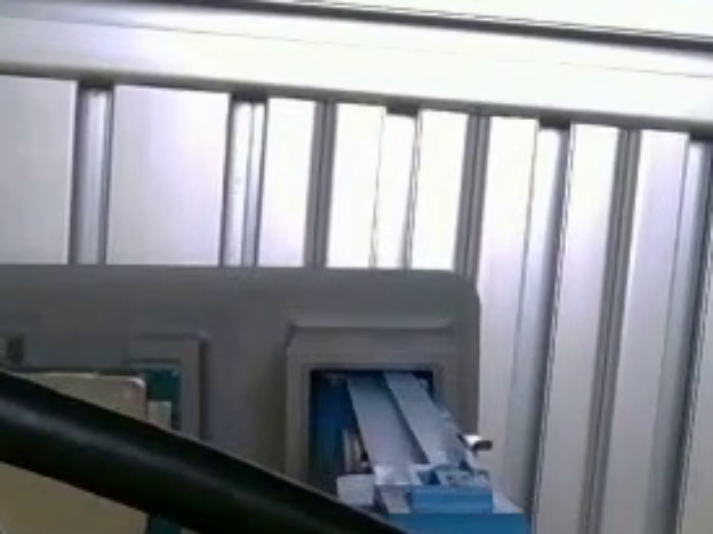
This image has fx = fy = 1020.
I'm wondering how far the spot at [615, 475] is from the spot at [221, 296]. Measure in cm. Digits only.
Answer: 11.6
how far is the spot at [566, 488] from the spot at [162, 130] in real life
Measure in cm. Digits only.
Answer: 14.4
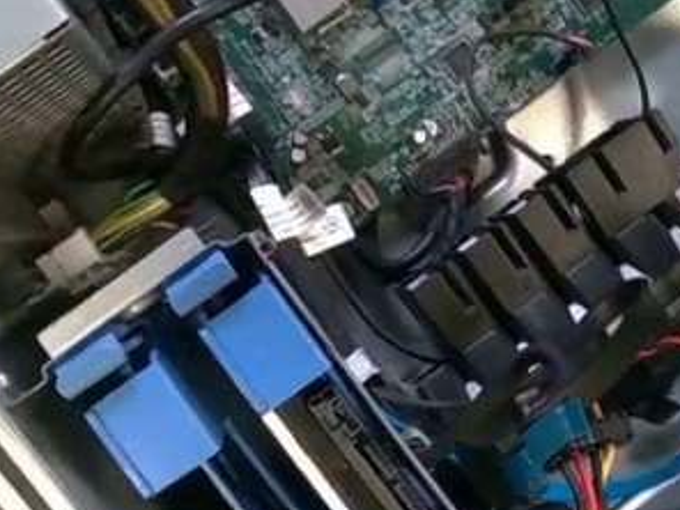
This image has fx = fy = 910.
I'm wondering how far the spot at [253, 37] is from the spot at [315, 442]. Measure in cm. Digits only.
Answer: 18.4
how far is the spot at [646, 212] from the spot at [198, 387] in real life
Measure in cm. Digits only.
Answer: 15.5
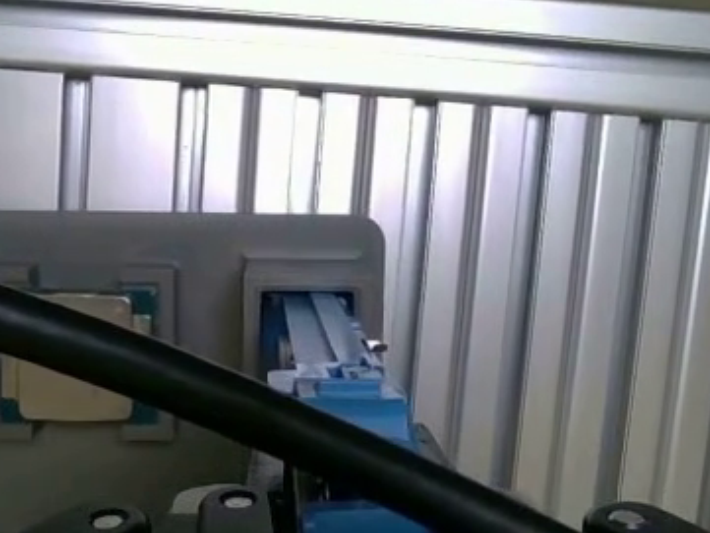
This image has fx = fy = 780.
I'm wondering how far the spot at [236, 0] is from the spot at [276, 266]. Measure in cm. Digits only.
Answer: 9.1
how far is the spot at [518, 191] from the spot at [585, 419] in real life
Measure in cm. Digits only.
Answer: 8.8
